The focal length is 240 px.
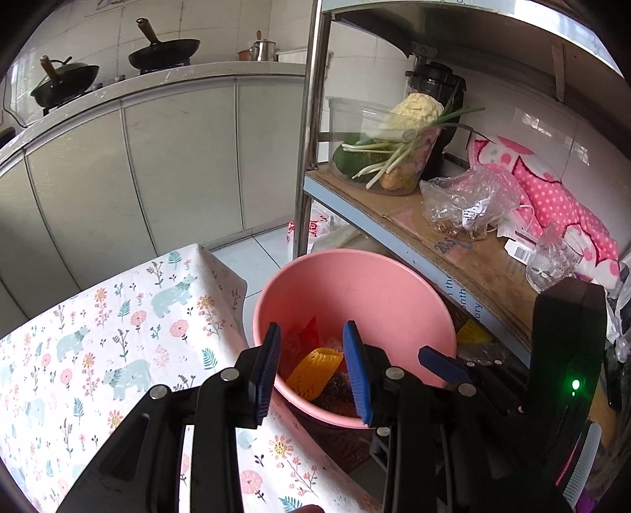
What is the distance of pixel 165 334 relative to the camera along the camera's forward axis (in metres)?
0.217

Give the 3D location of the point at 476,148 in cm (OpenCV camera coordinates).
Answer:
(38.3, -28.2, 42.6)

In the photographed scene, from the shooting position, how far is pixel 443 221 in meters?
0.316

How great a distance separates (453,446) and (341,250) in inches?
11.20

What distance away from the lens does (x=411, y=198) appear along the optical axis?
417mm

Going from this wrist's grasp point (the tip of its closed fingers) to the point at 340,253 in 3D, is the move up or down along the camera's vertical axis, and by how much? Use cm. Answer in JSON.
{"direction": "up", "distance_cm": 5.4}

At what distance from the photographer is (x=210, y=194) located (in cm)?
84.2

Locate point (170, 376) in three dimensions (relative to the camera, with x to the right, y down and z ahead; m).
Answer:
(-0.137, 0.103, 0.186)

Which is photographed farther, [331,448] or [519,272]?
[331,448]

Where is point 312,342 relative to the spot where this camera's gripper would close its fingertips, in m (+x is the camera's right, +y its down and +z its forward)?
(-0.001, 0.081, 0.235)

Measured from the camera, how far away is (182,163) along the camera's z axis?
2.281 feet

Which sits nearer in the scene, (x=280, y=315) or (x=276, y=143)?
(x=280, y=315)

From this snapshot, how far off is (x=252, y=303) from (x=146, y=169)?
0.615 meters

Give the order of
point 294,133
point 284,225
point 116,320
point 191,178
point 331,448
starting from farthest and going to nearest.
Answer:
point 284,225, point 294,133, point 191,178, point 331,448, point 116,320

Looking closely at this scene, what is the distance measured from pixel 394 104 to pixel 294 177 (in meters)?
0.552

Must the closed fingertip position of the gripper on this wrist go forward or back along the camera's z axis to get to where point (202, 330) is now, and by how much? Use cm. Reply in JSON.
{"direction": "forward", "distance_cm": 9.1}

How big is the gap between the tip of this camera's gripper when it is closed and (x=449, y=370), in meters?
0.113

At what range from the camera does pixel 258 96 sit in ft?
2.286

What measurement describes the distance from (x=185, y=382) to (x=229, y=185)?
83.6 cm

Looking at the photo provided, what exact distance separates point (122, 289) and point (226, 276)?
166mm

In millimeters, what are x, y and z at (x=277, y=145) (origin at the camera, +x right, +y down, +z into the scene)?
(-146, -491, 880)

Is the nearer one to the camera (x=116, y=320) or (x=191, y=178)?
(x=116, y=320)

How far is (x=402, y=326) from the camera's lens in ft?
1.103

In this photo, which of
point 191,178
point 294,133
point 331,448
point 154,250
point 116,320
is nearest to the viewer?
point 116,320

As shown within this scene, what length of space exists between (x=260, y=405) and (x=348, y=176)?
1.332 ft

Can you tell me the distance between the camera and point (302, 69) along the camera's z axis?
698 millimetres

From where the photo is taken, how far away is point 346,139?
1.254 feet
